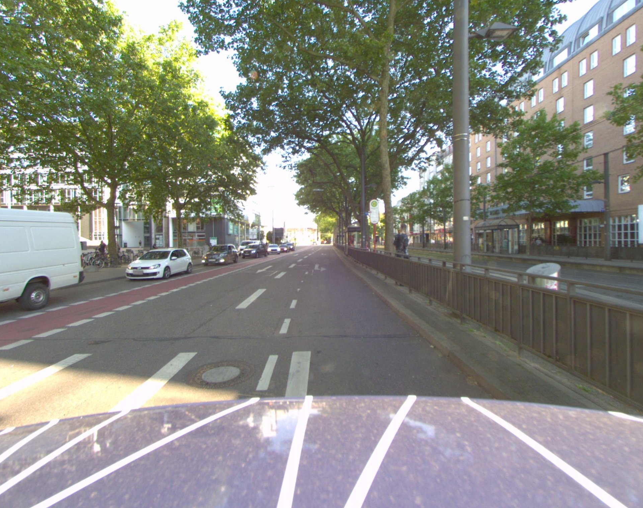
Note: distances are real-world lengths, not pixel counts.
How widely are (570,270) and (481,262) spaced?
6.35 m

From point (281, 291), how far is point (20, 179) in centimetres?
2393

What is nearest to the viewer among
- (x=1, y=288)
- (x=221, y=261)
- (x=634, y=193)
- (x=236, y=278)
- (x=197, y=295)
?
(x=1, y=288)

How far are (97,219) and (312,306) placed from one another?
6939 cm

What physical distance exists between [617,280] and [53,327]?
61.3 feet

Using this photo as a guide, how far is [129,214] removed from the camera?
215ft

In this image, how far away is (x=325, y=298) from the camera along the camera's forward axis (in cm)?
897

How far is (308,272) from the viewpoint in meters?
16.5

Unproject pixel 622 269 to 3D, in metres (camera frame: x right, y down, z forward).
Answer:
(13.44, 0.70, 14.31)

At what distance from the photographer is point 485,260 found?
960 inches

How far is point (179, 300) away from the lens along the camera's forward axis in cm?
919

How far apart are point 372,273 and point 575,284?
734 cm

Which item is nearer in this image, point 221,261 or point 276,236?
point 221,261

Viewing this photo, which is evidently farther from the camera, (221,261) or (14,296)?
(221,261)

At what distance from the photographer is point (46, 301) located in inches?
306

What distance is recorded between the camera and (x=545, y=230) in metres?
41.3

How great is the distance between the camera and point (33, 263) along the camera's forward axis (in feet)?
24.2

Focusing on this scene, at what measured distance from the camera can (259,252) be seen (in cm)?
3375

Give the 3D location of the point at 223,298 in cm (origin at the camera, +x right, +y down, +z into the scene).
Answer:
(-308, 138, 941)

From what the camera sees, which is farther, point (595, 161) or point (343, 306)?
point (595, 161)

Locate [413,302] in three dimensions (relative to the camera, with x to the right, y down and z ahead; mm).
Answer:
(2190, 1161, 7470)

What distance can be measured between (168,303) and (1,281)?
3.62 meters

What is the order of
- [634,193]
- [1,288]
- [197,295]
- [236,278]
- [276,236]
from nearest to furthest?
[1,288]
[197,295]
[236,278]
[634,193]
[276,236]
